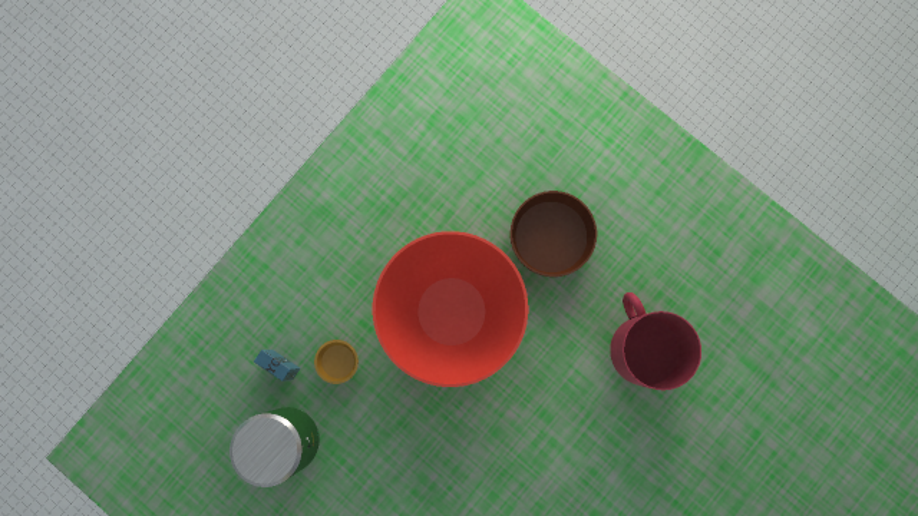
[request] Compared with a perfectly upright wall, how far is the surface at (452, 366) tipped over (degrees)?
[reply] 33°
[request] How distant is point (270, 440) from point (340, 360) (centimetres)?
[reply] 14.4 cm
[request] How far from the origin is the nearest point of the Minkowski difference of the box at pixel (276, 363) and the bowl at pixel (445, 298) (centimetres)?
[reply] 10.4 cm
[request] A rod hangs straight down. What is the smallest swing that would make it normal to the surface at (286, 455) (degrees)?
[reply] 0°
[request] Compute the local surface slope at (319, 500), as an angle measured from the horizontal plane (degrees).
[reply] 0°
